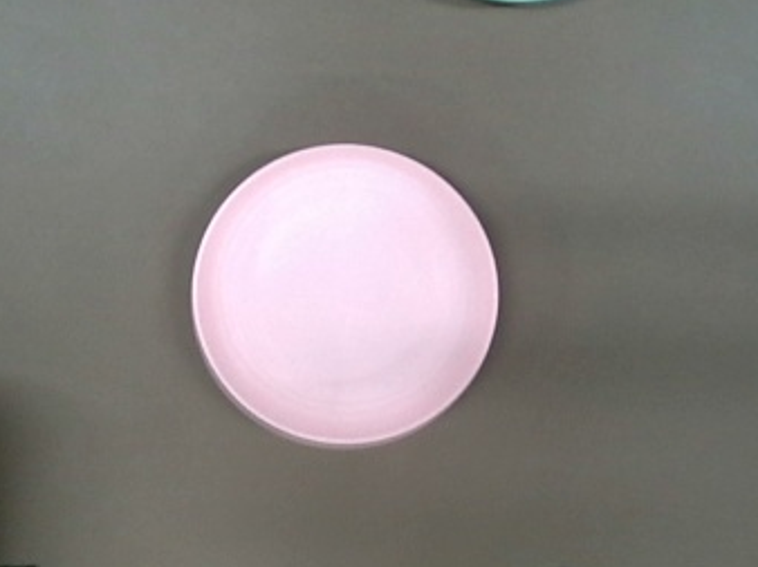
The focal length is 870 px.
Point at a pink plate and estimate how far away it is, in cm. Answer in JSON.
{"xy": [341, 290], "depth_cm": 57.4}
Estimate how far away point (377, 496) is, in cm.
60.4
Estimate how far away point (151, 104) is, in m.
0.550
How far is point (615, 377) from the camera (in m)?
0.595
